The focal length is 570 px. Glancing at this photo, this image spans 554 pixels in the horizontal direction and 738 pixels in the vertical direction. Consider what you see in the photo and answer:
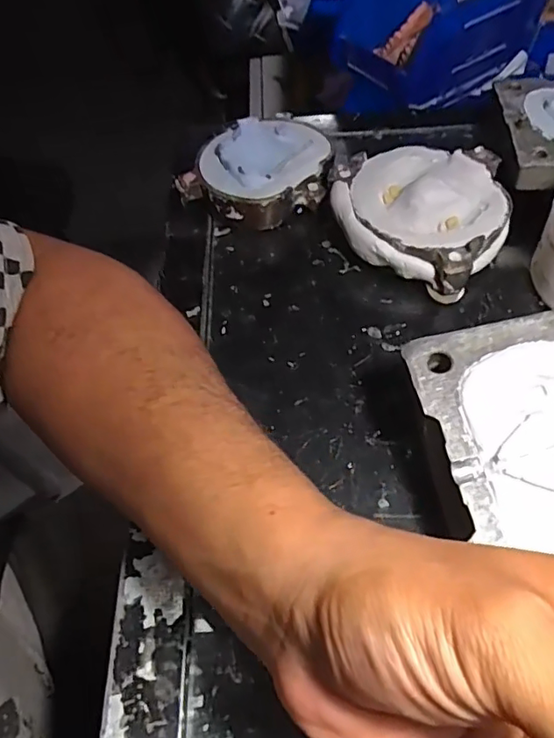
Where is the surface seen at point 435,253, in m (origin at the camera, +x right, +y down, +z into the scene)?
(0.093, -0.068, 0.333)

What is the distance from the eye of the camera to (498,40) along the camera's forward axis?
500mm

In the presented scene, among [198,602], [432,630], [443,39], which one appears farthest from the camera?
[443,39]

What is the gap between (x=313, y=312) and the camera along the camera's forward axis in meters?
0.348

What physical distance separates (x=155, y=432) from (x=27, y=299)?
107 mm

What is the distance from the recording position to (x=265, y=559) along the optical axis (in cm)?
17.0

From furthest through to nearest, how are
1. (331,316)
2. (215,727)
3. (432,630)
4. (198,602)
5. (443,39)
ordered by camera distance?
(443,39) > (331,316) > (198,602) > (215,727) > (432,630)

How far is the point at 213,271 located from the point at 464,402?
19.6 centimetres

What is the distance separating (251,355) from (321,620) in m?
0.195

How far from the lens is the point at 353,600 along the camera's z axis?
14.3 centimetres

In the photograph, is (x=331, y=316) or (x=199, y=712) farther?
(x=331, y=316)

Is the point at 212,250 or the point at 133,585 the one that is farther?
the point at 212,250

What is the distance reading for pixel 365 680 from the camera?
13.8 centimetres

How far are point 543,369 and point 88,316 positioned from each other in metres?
0.201

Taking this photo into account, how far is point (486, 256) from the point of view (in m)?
0.348

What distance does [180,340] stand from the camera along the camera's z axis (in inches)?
10.09

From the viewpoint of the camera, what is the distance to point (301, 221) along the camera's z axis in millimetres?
405

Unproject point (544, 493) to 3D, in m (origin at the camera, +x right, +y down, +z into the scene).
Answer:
(0.104, 0.048, 0.220)

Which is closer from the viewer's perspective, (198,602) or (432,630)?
(432,630)

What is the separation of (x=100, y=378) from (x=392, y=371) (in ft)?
0.524

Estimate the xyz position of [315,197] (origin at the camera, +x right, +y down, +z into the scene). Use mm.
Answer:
(26, -118, 390)

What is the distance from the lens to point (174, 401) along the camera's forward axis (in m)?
0.217

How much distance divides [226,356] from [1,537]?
0.997 ft
